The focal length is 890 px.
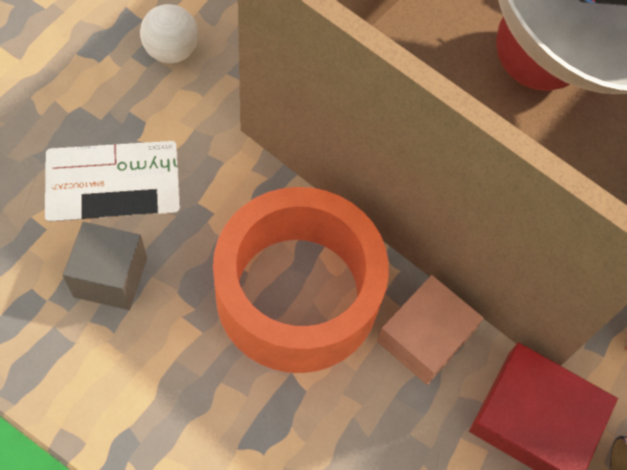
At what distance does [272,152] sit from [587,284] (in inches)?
9.29

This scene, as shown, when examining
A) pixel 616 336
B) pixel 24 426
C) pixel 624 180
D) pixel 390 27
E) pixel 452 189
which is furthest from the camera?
pixel 390 27

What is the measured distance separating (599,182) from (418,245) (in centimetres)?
14.7

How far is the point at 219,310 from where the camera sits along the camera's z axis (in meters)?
0.532

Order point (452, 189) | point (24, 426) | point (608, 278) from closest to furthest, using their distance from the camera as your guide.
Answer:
point (608, 278) < point (452, 189) < point (24, 426)

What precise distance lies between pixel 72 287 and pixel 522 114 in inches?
12.90

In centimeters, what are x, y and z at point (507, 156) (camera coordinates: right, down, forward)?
(9.2, -3.7, 42.1)

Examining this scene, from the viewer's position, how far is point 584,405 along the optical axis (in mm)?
517

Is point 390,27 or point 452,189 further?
point 390,27

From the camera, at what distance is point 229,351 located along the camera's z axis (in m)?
0.542

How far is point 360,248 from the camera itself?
0.531 meters

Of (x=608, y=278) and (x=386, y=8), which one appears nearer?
(x=608, y=278)

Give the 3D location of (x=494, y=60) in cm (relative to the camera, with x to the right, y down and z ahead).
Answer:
(13.1, -12.7, 64.5)

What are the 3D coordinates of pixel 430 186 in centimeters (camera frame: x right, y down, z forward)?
(6.5, -2.7, 49.0)

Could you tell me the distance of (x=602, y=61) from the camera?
0.557 metres

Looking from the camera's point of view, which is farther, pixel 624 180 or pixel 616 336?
pixel 624 180

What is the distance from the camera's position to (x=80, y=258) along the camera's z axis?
20.59 inches

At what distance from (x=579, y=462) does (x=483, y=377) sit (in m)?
0.075

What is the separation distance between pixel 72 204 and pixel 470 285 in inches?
10.23

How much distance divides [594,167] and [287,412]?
0.888ft

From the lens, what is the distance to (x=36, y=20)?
0.638m

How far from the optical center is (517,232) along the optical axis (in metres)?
0.463

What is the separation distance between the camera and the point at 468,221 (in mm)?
489
